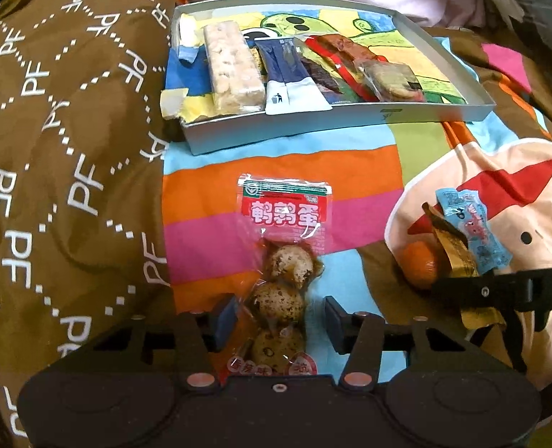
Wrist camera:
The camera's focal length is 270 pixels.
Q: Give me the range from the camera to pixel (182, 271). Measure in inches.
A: 6.4in
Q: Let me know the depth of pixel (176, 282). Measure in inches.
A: 6.2in
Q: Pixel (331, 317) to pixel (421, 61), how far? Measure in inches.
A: 14.8in
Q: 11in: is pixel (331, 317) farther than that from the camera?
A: no
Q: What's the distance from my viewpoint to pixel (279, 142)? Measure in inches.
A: 8.0in
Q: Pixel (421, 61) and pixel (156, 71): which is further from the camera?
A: pixel (421, 61)
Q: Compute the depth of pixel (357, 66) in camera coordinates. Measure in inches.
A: 8.5in
